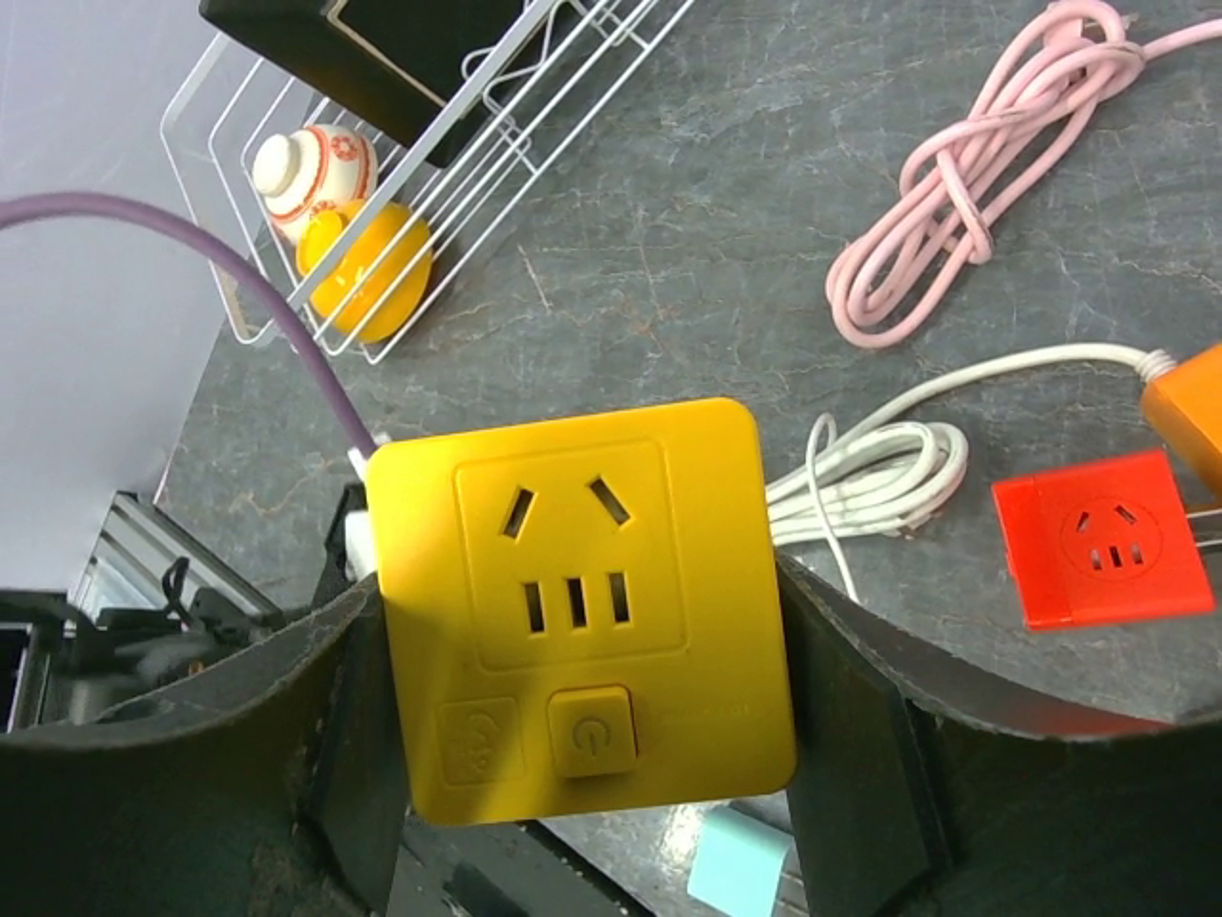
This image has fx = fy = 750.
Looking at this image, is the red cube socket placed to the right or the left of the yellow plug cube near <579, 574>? right
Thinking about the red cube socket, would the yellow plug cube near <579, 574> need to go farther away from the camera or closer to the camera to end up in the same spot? farther
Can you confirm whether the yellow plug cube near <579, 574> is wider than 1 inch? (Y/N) Y
